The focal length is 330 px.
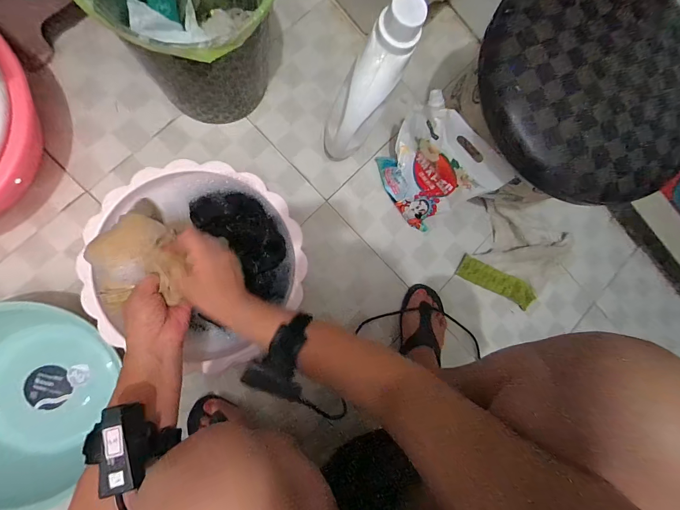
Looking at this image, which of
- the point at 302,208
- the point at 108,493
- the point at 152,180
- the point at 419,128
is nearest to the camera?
the point at 108,493

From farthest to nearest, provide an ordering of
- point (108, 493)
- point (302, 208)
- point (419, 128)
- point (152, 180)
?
point (302, 208)
point (419, 128)
point (152, 180)
point (108, 493)

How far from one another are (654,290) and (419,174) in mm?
674

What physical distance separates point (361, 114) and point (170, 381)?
1.421 ft

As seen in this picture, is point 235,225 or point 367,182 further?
point 367,182

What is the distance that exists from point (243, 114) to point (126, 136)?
21.3cm

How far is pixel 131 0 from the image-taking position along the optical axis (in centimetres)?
46.2

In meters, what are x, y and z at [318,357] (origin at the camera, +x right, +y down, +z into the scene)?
(-0.026, 0.123, 0.397)

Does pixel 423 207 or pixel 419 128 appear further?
pixel 423 207

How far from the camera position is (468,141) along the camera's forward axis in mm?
512

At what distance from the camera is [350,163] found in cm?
66.8

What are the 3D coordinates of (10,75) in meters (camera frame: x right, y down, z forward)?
(-0.456, -0.249, 0.458)

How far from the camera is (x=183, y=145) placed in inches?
23.95

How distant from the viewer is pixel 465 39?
2.353ft

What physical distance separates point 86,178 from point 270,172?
1.051 ft

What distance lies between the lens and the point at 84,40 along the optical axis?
0.577 m

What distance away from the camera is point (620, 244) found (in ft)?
2.582

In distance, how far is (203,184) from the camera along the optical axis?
52.0cm

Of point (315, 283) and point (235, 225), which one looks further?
point (315, 283)

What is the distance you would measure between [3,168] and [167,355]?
371 millimetres

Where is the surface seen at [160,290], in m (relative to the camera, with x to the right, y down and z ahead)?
(-0.216, 0.043, 0.398)

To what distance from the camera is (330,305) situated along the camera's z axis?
2.128ft

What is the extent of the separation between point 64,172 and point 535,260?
0.932 metres
